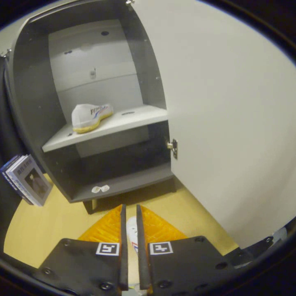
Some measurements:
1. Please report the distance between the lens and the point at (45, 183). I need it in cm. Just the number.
48.3
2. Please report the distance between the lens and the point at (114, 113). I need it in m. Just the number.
0.441
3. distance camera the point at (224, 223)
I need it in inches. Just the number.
8.4
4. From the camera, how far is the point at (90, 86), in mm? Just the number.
455
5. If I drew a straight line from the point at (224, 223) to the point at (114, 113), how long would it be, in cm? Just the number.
48.5
